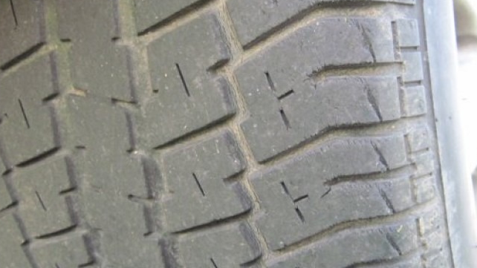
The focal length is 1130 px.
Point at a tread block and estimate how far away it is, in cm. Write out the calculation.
Position in the image: (313, 87)
Endpoints: (241, 124), (392, 46)
Span in pixels = sqrt((392 - 241)^2 + (124 - 46)^2) = 170 px
True span ≈ 5.8 cm
Depth = focal length * true span / span in pixels = 1130 * 5.8 / 170 = 38.6 cm
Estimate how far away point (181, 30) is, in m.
0.398
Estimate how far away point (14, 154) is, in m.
0.445
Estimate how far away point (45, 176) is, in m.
0.438
